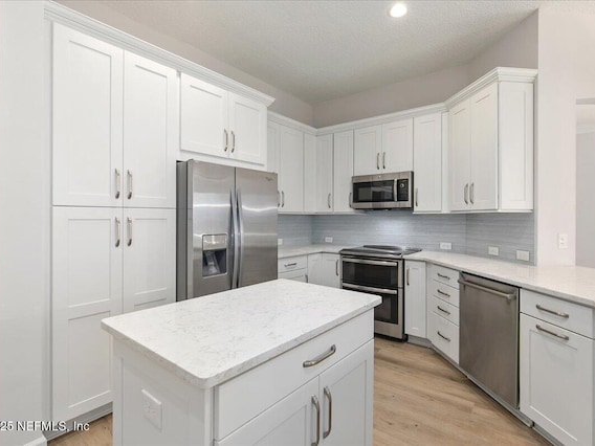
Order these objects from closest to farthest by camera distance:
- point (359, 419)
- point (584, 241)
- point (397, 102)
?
point (359, 419)
point (397, 102)
point (584, 241)

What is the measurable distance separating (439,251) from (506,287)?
5.29 feet

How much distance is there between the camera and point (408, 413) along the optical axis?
7.13ft

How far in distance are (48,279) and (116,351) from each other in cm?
110

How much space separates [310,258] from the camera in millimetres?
3862

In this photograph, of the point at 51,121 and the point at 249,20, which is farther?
the point at 249,20

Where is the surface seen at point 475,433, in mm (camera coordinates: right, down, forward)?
(1098, 1301, 1939)

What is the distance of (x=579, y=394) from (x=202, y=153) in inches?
113

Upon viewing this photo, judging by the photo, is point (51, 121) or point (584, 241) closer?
point (51, 121)

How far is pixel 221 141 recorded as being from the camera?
9.27 ft

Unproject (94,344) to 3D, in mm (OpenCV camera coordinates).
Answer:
(-1284, 776, 2091)

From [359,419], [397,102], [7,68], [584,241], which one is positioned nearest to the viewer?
[359,419]

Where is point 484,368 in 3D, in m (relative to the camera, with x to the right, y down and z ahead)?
(1.37, 1.06, 2.30)

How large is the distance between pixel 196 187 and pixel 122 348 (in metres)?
1.44

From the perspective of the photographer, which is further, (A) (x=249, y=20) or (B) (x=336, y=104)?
(B) (x=336, y=104)

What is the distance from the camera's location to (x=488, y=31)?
288cm

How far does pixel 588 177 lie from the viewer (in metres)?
5.39

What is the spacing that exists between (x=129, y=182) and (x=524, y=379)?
286 cm

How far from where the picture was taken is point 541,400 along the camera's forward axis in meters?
1.83

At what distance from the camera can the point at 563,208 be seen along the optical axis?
2526 mm

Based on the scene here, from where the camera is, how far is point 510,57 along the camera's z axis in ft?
9.30

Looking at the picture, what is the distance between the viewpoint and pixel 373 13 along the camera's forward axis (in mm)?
2644

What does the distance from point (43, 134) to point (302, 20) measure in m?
2.14
